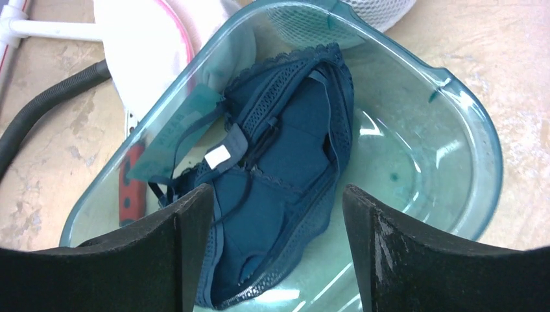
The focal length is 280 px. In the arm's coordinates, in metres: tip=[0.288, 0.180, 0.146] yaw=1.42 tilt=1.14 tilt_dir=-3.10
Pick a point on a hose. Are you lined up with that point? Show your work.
Hose: at (94, 75)
Going straight down, the gripper lands at: (323, 200)
Offset right in the image ≈ -0.328 m
Offset up in the image ≈ 0.187 m
Image right, in the arm's axes = (cos(yaw), sin(yaw)) = (cos(1.42), sin(1.42)) = (0.150, 0.989)
Image up, in the arm's axes = (-sin(yaw), cos(yaw)) = (-0.989, 0.150)
Move = offset right × image right + offset up × image up = -0.328 × (0.150, 0.989) + 0.187 × (-0.989, 0.150) = (-0.234, -0.296) m
New position = tip + move = (0.288, 0.180) + (-0.234, -0.296) = (0.054, -0.116) m
Length of the move = √((-0.234)² + (-0.296)²) = 0.377 m
Lined up (within 0.02 m)? 0.377 ≥ 0.02, so no
